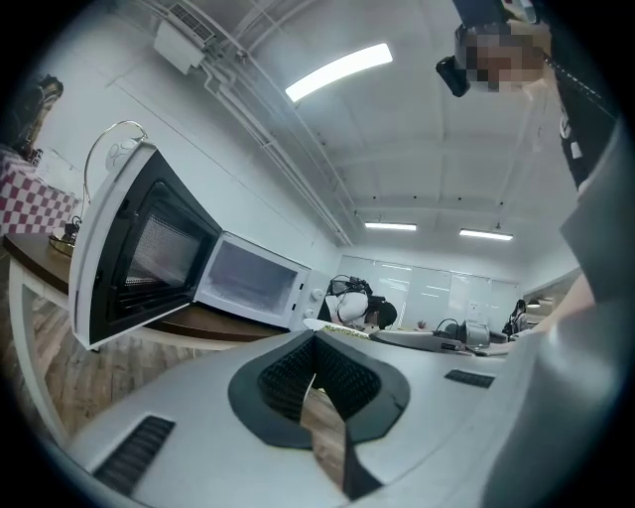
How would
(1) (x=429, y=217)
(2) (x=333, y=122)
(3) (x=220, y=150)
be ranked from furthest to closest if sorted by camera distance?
(1) (x=429, y=217) > (2) (x=333, y=122) > (3) (x=220, y=150)

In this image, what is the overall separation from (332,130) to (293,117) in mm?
807

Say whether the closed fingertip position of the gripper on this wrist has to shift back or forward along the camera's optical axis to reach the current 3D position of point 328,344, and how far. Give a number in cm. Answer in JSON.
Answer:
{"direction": "back", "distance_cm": 2.7}

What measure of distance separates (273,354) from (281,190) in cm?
323.8

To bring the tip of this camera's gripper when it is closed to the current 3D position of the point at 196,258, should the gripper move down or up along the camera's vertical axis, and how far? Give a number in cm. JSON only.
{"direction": "up", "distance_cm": 4.2}

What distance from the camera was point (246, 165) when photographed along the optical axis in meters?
2.24

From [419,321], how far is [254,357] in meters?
4.14

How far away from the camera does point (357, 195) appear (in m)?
3.86

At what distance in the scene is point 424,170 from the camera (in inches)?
97.82

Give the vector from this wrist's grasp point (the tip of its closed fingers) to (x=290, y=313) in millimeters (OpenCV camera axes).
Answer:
(-108, 159, 401)

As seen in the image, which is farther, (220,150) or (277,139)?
(277,139)

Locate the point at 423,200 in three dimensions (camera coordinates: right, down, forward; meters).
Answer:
(2.600, -1.322, 3.157)

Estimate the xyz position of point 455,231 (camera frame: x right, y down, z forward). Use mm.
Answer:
(3920, -640, 3358)

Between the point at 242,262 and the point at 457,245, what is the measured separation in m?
4.91

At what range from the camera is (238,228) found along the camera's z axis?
2.36 m

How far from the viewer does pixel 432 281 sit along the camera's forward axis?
10.777 ft

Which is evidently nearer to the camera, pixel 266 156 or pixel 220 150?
pixel 220 150

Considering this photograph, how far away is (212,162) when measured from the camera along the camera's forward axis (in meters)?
1.81

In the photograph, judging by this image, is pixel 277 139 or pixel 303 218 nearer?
pixel 277 139

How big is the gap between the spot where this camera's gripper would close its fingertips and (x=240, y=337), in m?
0.36

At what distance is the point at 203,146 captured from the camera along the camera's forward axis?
163.4 cm

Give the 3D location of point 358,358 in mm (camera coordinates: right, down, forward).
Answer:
(20, 53, 65)

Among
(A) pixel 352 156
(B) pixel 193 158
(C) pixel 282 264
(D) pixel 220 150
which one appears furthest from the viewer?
(A) pixel 352 156

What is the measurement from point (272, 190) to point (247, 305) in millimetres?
2754

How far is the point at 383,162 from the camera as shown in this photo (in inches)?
106.66

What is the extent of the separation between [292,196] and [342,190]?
1288mm

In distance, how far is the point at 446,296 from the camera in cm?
297.0
